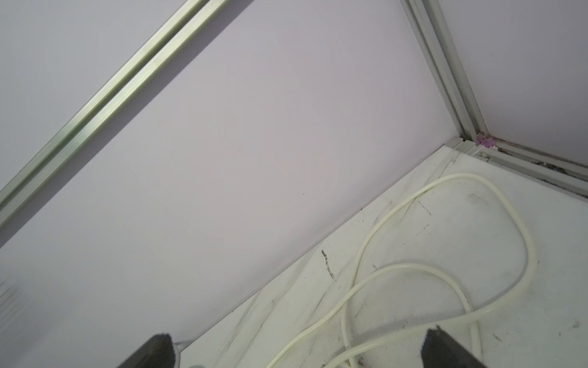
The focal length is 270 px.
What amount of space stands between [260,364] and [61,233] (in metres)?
0.397

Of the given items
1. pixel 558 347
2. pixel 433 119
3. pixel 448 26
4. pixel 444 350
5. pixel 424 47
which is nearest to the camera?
pixel 444 350

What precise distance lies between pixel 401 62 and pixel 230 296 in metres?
0.523

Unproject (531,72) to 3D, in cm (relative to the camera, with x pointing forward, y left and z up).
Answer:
(32.8, -29.0, 12.6)

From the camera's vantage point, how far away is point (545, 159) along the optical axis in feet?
1.231

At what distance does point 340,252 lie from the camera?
0.448 meters

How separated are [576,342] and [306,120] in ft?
1.264

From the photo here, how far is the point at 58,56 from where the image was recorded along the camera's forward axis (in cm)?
37.3

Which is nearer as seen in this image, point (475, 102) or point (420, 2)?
point (420, 2)

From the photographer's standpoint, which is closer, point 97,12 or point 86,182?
point 97,12

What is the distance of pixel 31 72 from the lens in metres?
0.374

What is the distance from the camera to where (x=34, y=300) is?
1.629 ft

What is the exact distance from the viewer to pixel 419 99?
0.468 m

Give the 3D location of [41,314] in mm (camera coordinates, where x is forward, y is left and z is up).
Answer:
(508, 487, -236)

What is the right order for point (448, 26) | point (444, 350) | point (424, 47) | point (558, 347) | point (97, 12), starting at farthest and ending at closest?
point (424, 47) > point (448, 26) > point (97, 12) > point (558, 347) > point (444, 350)

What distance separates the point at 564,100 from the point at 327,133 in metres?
0.300

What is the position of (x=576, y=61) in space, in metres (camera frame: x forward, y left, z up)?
(0.277, -0.291, 0.117)

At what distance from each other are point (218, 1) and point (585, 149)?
0.491 m

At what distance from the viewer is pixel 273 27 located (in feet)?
1.318

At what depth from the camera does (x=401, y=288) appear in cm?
33.3

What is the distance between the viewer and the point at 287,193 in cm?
49.1

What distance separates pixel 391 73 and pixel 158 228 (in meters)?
0.477

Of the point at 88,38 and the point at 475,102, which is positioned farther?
the point at 475,102
